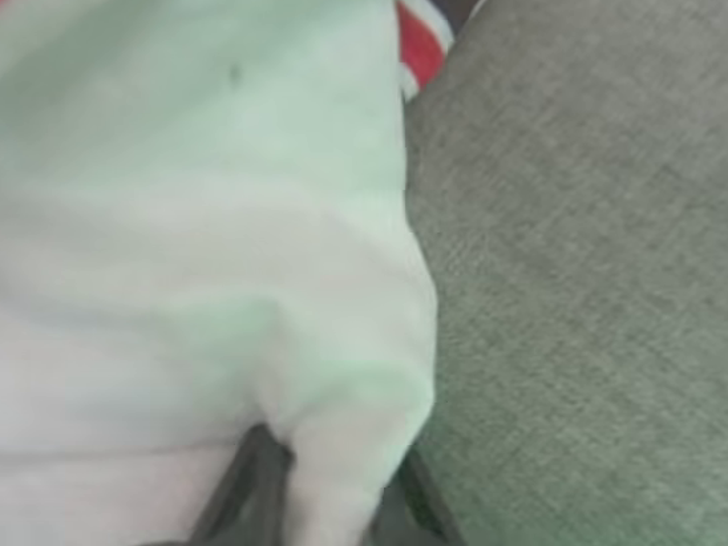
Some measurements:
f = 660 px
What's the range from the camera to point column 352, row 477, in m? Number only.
0.078
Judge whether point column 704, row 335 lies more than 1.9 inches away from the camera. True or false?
True.
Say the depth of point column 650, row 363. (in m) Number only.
0.089
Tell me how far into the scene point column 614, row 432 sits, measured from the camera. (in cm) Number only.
8.6
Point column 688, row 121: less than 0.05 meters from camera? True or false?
False.
